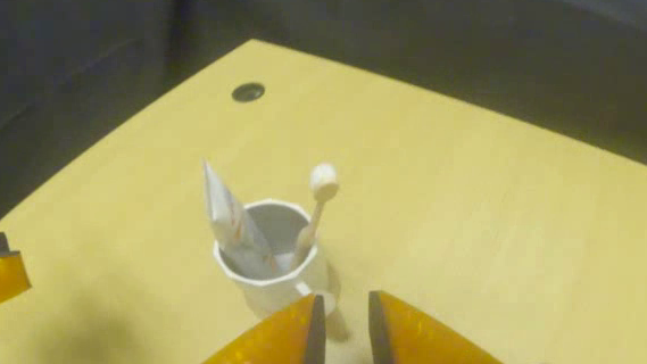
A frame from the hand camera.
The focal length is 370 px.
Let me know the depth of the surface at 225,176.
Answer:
0.549m
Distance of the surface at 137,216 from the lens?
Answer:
0.511m
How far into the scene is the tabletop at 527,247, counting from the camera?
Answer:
0.410m
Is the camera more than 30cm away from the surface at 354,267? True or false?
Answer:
True
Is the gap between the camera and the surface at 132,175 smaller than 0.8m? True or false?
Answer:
True
